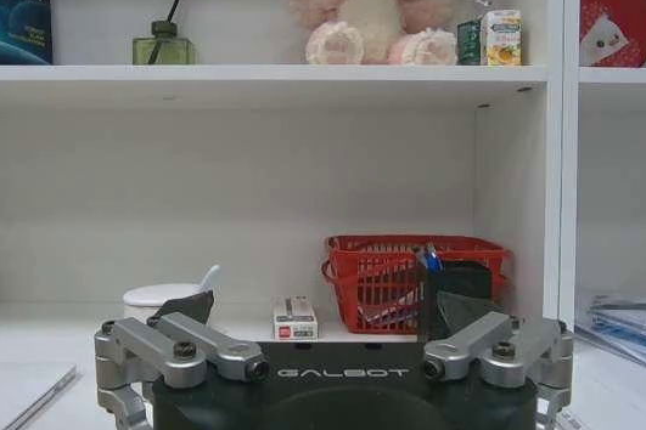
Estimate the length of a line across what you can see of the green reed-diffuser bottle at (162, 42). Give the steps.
Actual size ≈ 8.9 cm
Edge pixels: (132, 43), (189, 42)
Size in pixels = √((189 − 132)² + (43 − 42)²) = 57 px
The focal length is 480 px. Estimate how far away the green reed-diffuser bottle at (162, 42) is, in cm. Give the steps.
Distance from the camera = focal length × actual size ÷ size in pixels = 480 × 8.9 ÷ 57 = 74.9 cm
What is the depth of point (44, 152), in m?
0.779
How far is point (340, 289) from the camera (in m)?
0.634
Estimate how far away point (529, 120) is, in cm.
58.7
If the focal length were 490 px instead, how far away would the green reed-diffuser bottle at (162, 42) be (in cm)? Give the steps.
Distance from the camera = focal length × actual size ÷ size in pixels = 490 × 8.9 ÷ 57 = 76.5 cm
